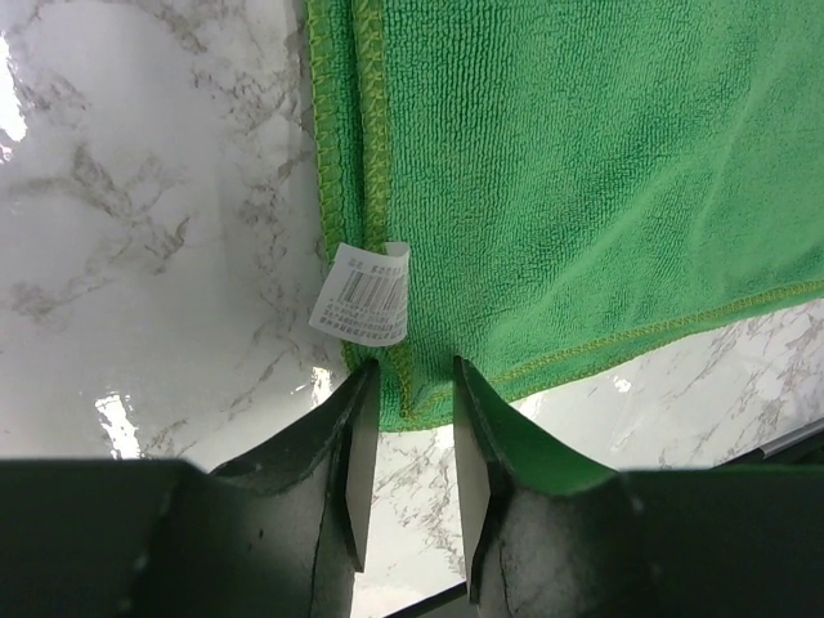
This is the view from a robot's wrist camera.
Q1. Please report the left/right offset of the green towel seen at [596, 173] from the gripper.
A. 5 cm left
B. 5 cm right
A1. B

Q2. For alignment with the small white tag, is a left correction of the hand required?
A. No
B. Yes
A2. B

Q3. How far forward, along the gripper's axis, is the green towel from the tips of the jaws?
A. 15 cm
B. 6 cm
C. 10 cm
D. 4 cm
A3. D

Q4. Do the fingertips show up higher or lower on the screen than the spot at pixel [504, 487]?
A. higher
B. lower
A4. A

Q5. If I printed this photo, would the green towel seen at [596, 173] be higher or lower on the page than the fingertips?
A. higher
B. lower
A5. A

